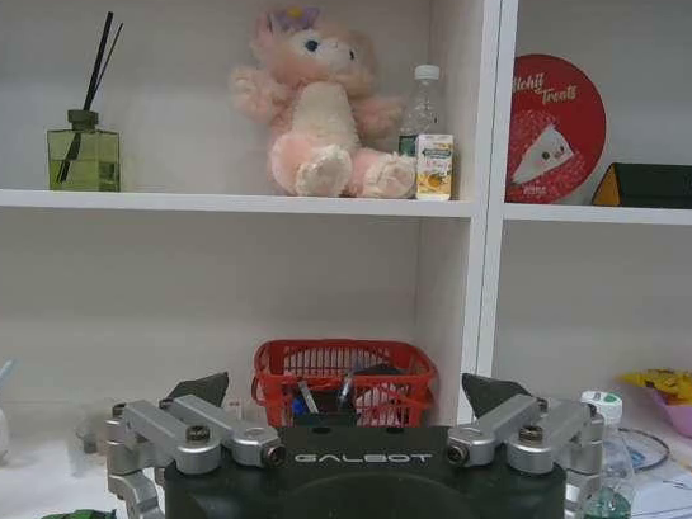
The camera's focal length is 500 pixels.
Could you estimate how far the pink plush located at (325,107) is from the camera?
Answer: 25.6 inches
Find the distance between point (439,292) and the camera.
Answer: 27.4 inches
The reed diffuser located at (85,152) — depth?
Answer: 27.2 inches
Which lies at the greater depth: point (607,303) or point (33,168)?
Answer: Point (607,303)
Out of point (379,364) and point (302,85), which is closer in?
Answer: Point (302,85)
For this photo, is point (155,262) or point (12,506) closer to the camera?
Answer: Point (12,506)
